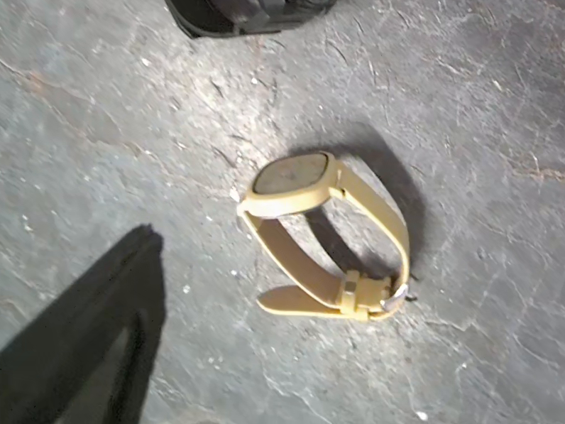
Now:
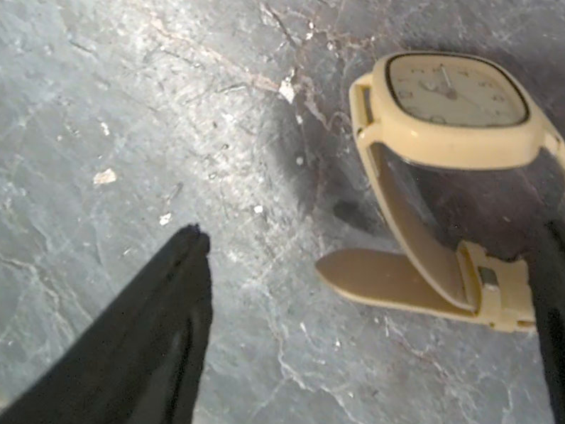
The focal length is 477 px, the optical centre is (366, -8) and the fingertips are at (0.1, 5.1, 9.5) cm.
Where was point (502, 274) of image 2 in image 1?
[361, 285]
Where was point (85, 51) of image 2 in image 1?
[133, 194]
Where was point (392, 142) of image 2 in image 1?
[251, 209]
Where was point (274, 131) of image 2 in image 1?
[232, 220]
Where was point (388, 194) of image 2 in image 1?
[273, 245]
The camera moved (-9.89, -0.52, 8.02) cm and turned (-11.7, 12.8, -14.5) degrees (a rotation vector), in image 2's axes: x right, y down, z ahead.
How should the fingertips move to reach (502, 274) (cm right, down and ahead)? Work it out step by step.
Same point in image 1: (361, 285)
Lens distortion: small
With the camera's turn undone = (361, 285) rotated by (11.7, -12.8, 14.5) degrees = (200, 151)
Disparity in x = 200 − 502 = -302 px
Pixels from centre = 200 − 366 = -166 px
Depth = (focal length × move right − pixels from centre × move ahead) / disparity = (477 × (-9.89) − (-166) × 8.02) / (-302) = (-4717.53 − (-1331.32)) / (-302) = -3386.21 / (-302) = 11.2 cm
Right of the camera ≈ 3.2 cm
Down from the camera ≈ 6.2 cm
Offset = (right, down, depth) − fingertips = (3.2, 6.2, 11.2) − (0.1, 5.1, 9.5) = (3.1, 1.1, 1.7) cm
Is that point where the fingertips would close? maybe
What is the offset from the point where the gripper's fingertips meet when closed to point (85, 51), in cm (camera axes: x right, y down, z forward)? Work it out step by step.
Same point in image 1: (133, 194)
Lens distortion: small
With the camera's turn undone = (133, 194) rotated by (11.7, -12.8, 14.5) degrees = (-37, 26)
Disparity in x = -37 − 85 = -122 px
Pixels from centre = -37 − 366 = -403 px
Depth = (focal length × move right − pixels from centre × move ahead) / disparity = (477 × (-9.89) − (-403) × 8.02) / (-122) = (-4717.53 − (-3232.06)) / (-122) = -1485.47 / (-122) = 12.2 cm
Right of the camera = (x − centre x) × depth / focal length = (85 − 366) × 12.2 / 477 = -7.2 cm
Down from the camera = (y − centre y) × depth / focal length = (51 − (-8)) × 12.2 / 477 = 1.5 cm
Offset = (right, down, depth) − fingertips = (-7.2, 1.5, 12.2) − (0.1, 5.1, 9.5) = (-7.3, -3.6, 2.7) cm
Is that point where the fingertips would close? no
